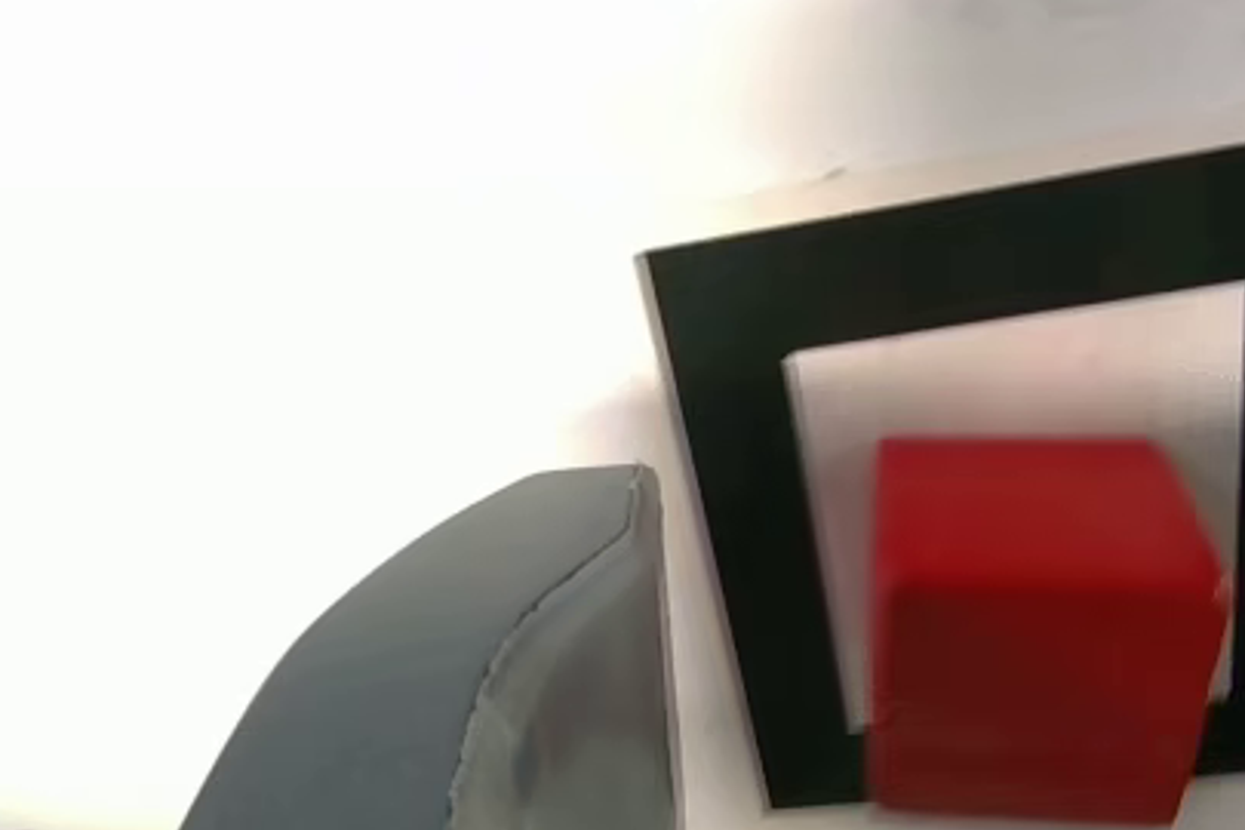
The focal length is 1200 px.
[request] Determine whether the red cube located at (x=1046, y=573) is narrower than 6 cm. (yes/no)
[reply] yes
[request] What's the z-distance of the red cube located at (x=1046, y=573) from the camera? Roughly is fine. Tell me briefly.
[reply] The range from the camera to the red cube located at (x=1046, y=573) is 0.15 m.
